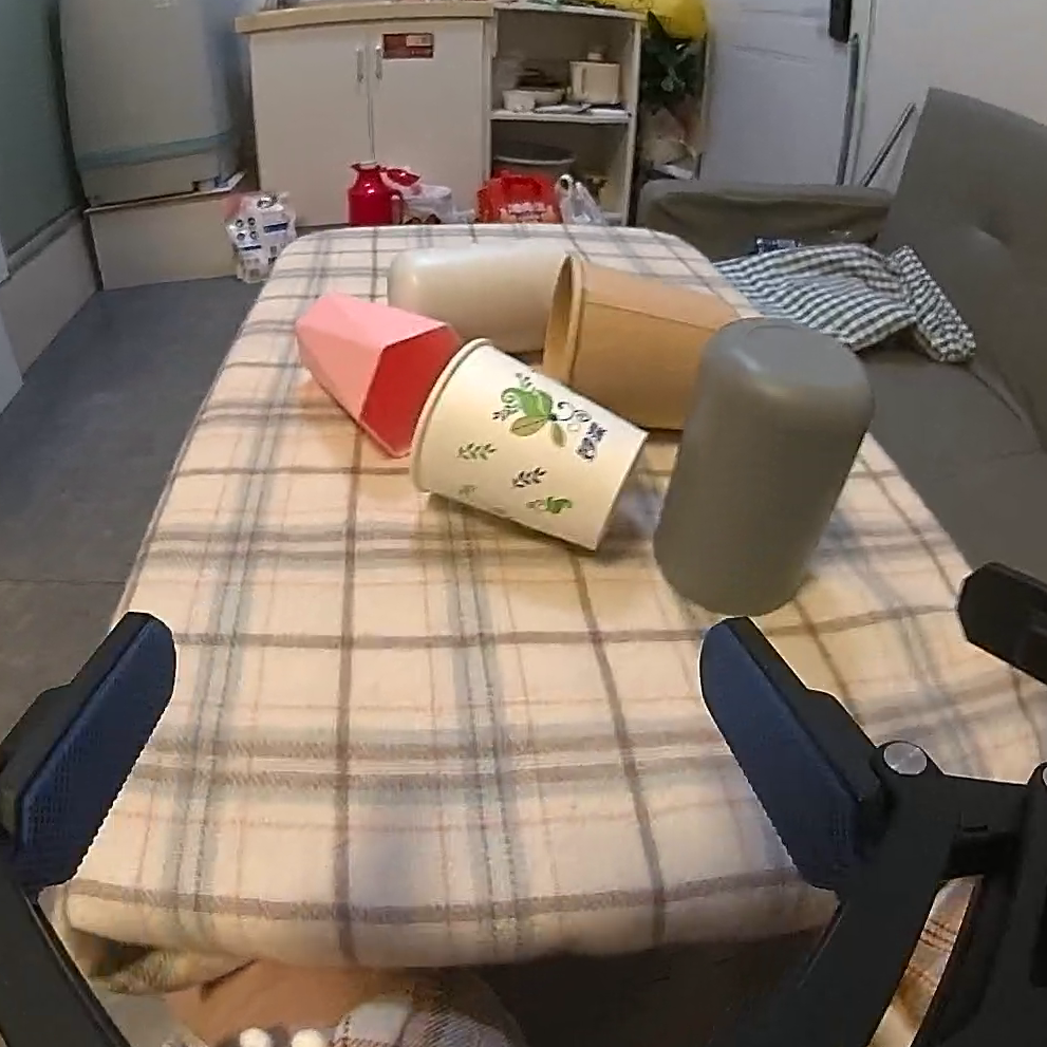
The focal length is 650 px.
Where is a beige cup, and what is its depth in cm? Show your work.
Position in the image: (503, 441)
Opposite edges: (426, 403), (620, 492)
Span in pixels = sqrt((620 - 426)**2 + (492 - 403)**2) = 213 px
Physical span ~ 8.3 cm
Depth = focal length * physical span / span in pixels = 650 * 8.3 / 213 = 25.3 cm
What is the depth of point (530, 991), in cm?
14.2
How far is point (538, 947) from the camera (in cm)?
14.3
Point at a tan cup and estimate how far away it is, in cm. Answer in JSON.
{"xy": [627, 336], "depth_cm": 29.2}
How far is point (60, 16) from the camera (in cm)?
137.2
